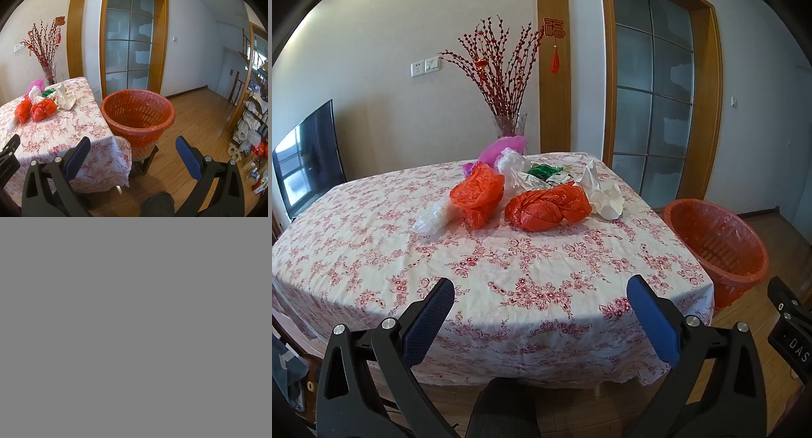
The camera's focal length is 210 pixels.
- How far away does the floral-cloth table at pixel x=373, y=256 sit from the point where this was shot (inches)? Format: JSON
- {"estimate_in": 10.1}
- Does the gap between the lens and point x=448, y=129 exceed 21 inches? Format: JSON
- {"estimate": true}
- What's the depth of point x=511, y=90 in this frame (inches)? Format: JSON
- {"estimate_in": 26.6}
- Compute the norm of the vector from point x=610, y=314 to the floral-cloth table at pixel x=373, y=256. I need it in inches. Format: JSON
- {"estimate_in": 14.0}
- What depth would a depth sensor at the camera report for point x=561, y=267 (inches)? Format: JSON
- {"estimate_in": 10.1}
